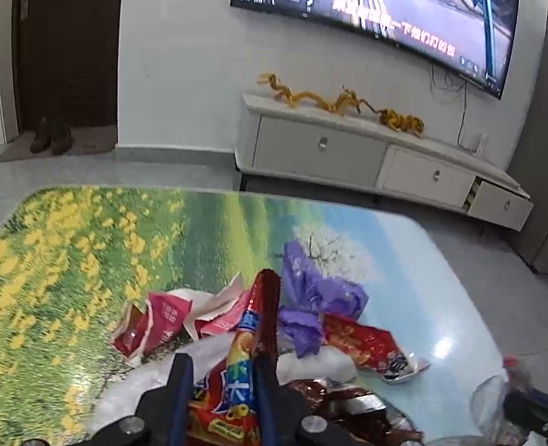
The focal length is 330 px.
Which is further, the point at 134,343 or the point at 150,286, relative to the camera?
the point at 150,286

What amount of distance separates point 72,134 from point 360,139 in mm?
1737

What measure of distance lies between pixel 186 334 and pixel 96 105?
7.207 ft

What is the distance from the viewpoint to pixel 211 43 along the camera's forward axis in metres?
1.31

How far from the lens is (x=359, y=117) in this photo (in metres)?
1.49

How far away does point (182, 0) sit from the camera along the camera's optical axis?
46.54 inches

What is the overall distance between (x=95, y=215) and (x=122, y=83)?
1.32 m

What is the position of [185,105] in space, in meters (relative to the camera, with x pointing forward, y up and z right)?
(1.461, 0.574, -0.401)

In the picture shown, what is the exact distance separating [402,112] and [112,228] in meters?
1.65

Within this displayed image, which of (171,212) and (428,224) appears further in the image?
(428,224)

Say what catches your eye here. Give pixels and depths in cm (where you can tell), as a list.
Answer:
- purple bag [308, 302]
- brown foil wrapper [350, 407]
- dark door [67, 24]: 154.8 cm
- landscape-printed table [14, 318]: 20.1 cm
- low TV cabinet [378, 157]: 142.0 cm
- long red snack wrapper [249, 334]: 12.0 cm

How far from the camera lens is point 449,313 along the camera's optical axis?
325 millimetres

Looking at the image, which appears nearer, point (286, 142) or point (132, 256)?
point (132, 256)

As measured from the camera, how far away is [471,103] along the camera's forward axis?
5.242ft

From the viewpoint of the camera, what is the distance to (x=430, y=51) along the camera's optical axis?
1.36 metres

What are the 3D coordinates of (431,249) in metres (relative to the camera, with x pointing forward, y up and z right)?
(0.437, -0.029, 0.230)

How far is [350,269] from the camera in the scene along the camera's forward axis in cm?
35.0

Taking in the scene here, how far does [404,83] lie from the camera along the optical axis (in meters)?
1.51
